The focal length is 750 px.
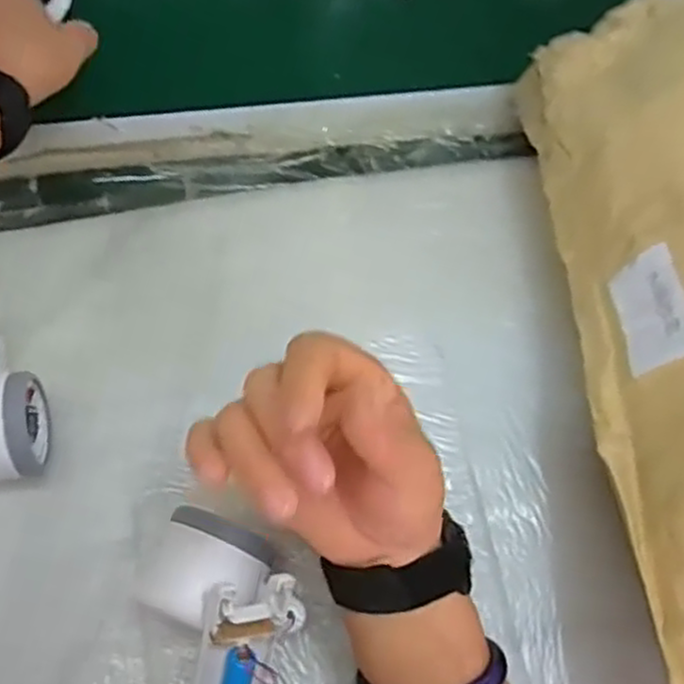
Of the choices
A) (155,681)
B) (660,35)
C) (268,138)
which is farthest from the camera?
(268,138)

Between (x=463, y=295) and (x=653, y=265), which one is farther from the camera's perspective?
(x=463, y=295)

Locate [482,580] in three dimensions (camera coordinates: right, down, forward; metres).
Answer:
(0.076, 0.134, 0.418)

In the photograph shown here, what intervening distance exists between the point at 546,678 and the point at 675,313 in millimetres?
201

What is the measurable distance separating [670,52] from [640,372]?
0.177 meters

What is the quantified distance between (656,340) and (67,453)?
344mm

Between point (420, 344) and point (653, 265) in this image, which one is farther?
point (420, 344)

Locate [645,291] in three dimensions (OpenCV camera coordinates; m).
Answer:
(0.152, -0.024, 0.404)

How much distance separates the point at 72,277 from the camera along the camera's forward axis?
465 mm

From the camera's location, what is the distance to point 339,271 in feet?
1.590

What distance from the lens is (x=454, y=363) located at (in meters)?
0.463

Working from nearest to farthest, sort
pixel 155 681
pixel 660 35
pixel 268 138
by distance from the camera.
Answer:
pixel 155 681
pixel 660 35
pixel 268 138

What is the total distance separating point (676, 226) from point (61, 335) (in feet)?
1.148

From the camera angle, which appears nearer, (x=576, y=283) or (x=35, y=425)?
(x=35, y=425)

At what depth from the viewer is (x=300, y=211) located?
495mm

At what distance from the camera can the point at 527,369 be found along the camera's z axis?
1.478 feet

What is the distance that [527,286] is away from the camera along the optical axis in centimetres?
46.9

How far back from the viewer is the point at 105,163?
1.640ft

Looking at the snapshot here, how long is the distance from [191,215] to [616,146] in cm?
25.4

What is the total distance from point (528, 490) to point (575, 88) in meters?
0.236

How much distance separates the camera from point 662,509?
36.8cm

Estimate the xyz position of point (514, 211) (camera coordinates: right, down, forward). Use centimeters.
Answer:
(10.5, -8.0, 49.0)

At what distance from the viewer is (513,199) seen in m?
0.493
